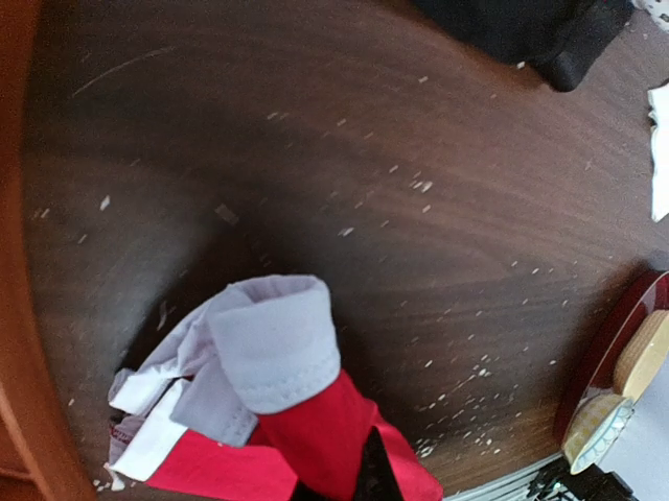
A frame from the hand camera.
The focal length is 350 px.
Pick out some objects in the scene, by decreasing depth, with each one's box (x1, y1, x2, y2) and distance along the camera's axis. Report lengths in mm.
1. dark red tray: [554, 271, 669, 444]; 348 mm
2. beige wooden bowl: [562, 393, 633, 475]; 295 mm
3. black cloth: [412, 0, 633, 92]; 148 mm

